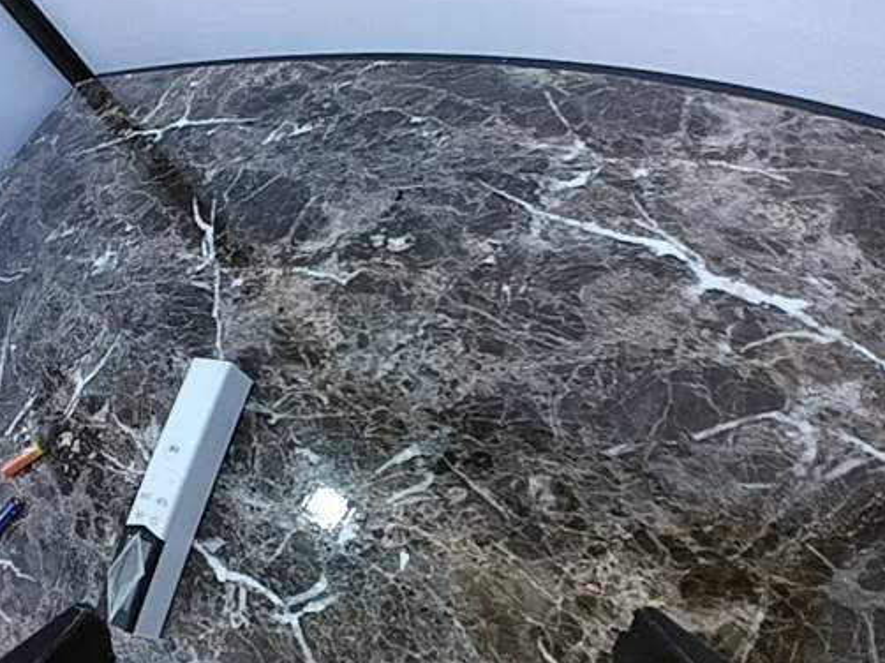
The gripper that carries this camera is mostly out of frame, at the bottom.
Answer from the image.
Question: I need to center on the dark blue battery seen at [14, 508]. Shift left or right? Answer in JSON.
Answer: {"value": "left"}

Question: Would the gripper have to move left or right to meet the orange battery seen at [34, 452]? Answer in JSON.
Answer: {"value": "left"}

Question: Along the gripper's pointing direction, would the orange battery seen at [34, 452] lie beyond a 10 centimeters advance? Answer in JSON.
Answer: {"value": true}

